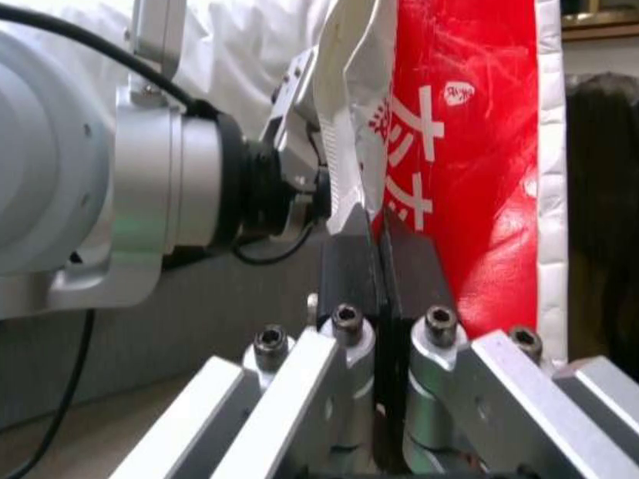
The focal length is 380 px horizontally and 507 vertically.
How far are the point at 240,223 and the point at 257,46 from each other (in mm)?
428

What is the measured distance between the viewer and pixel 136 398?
0.70 meters

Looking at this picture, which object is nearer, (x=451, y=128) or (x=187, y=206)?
(x=451, y=128)

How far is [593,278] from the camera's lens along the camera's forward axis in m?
0.28

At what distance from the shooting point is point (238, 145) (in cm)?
22.6

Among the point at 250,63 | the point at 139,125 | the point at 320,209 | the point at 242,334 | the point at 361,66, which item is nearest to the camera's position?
the point at 361,66

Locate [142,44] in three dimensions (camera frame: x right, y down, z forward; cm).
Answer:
(-9.0, -7.5, 19.3)

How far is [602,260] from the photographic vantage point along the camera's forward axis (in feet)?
0.89

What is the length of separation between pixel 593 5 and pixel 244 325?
39.86 inches

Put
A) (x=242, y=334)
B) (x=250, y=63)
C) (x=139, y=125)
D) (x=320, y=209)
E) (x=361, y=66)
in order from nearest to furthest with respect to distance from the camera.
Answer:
1. (x=361, y=66)
2. (x=139, y=125)
3. (x=320, y=209)
4. (x=250, y=63)
5. (x=242, y=334)

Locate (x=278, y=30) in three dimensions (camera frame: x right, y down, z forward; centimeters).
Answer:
(-6.7, -25.7, 61.1)

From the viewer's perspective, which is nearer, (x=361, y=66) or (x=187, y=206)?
(x=361, y=66)

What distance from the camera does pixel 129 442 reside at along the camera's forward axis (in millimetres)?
624

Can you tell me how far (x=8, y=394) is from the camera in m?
0.63

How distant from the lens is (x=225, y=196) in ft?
0.72

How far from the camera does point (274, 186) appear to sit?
239 millimetres

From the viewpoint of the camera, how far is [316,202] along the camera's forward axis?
25.6 centimetres

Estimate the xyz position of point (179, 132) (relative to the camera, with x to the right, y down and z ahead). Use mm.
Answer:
(-77, -44, 209)

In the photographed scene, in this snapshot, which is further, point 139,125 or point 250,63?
point 250,63

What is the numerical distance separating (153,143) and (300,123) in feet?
0.29

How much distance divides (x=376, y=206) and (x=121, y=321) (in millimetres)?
649

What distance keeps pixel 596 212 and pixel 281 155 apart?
8.99 inches

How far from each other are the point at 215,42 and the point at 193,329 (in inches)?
15.11
